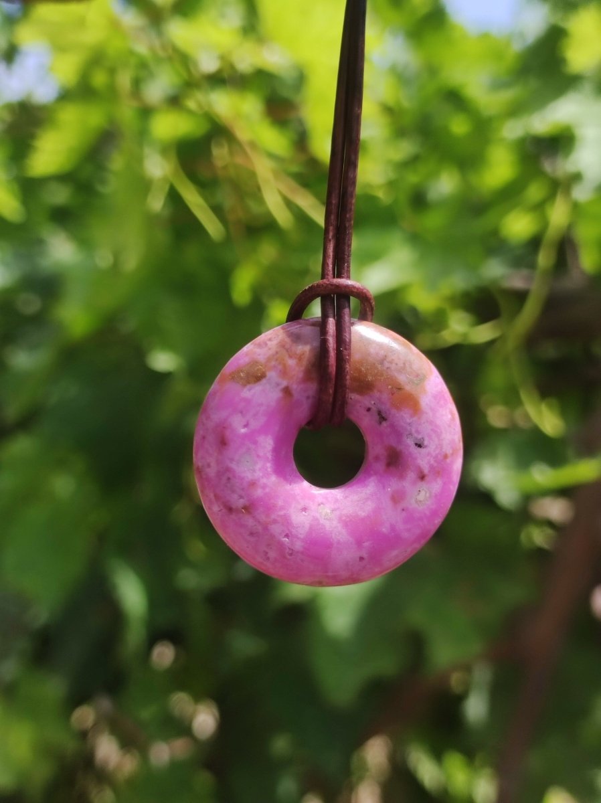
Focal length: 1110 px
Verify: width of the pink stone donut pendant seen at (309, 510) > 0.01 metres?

Yes.

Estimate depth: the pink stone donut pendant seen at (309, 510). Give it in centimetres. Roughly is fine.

~12 centimetres.

